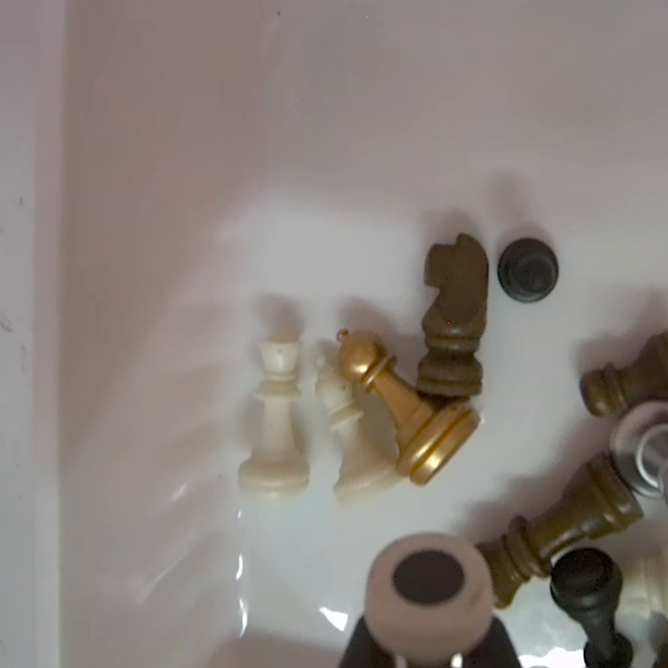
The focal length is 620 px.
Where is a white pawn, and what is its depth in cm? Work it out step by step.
Pixel: (275, 471)
Endpoints: (273, 341), (273, 494)
Size in pixels = 494 − 341 = 153 px
Actual size ≈ 3.9 cm
Depth = focal length × actual size / size in pixels = 620 × 3.9 / 153 = 15.8 cm
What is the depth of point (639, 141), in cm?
15.8
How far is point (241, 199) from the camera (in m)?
0.169
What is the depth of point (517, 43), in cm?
15.7
